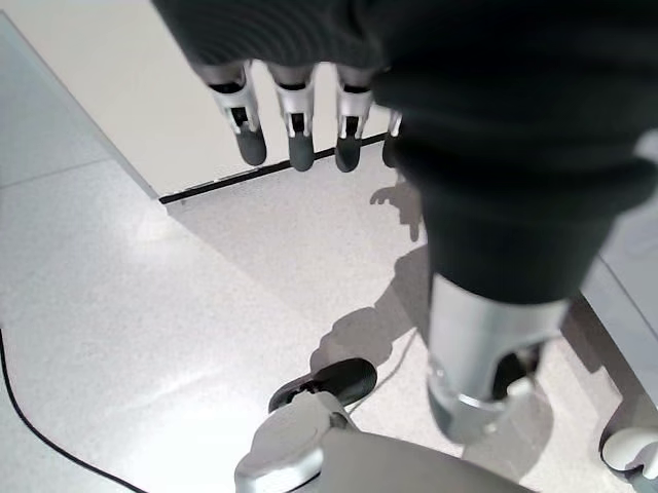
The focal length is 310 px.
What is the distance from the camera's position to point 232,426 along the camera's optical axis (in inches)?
20.97

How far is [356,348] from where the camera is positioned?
22.72 inches

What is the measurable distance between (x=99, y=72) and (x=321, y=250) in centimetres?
42.6

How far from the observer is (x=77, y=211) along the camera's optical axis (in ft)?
2.18

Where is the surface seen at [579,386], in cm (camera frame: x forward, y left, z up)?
(56.5, -45.2, -20.5)

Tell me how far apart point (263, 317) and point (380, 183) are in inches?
15.17

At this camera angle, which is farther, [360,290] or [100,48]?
[360,290]

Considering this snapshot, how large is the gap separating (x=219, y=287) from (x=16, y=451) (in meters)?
0.41

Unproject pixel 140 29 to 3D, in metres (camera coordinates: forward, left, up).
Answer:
(0.394, 0.226, 0.298)

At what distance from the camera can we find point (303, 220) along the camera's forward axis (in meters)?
0.67

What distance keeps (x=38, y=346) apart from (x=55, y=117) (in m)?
0.53

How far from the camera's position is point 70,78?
1.374ft

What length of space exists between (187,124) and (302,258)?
304mm

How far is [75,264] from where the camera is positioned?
62.5 cm

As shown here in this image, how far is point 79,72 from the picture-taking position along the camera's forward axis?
41.5cm

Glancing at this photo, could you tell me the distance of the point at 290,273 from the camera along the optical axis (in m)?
0.62

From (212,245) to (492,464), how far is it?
2.100 ft

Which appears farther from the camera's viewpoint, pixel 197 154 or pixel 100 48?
pixel 197 154

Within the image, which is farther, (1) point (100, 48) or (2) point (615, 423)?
(2) point (615, 423)

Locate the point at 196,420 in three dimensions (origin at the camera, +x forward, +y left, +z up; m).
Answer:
(0.535, 0.214, -0.252)

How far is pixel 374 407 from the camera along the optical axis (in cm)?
54.5
